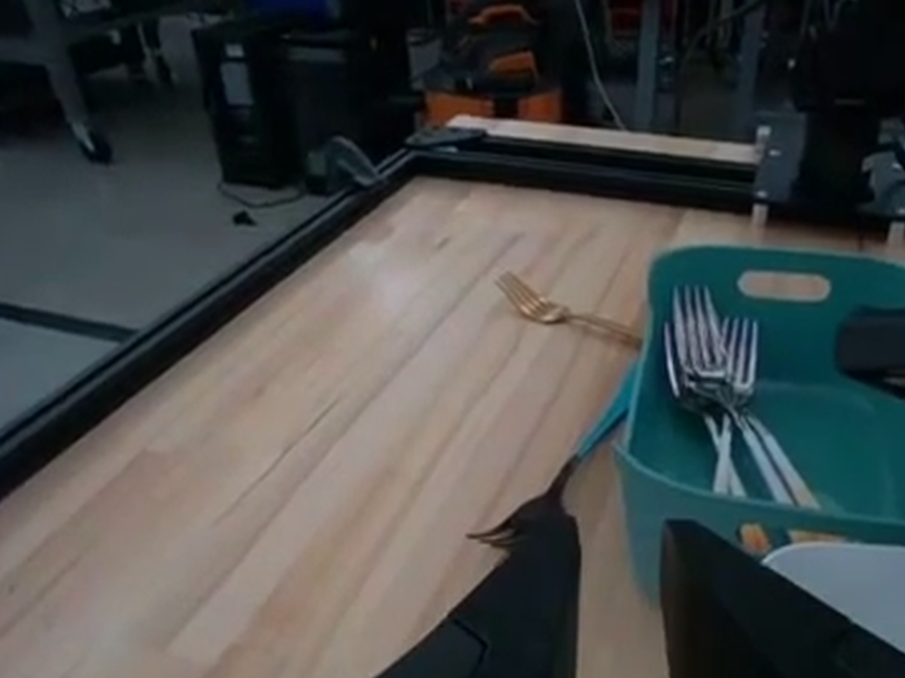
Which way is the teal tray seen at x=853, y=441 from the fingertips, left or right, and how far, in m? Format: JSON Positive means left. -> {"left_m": -0.144}
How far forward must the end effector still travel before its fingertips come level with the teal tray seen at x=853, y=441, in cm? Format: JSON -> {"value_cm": 30.4}
